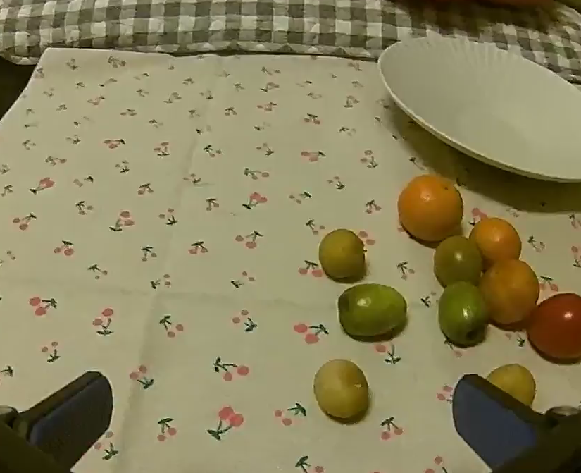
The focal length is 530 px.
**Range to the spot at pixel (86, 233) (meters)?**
0.306 metres

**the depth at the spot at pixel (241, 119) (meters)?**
0.402 metres

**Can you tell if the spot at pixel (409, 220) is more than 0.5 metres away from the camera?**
nope

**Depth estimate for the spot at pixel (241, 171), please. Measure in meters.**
0.358 metres

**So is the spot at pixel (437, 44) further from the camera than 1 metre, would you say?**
nope

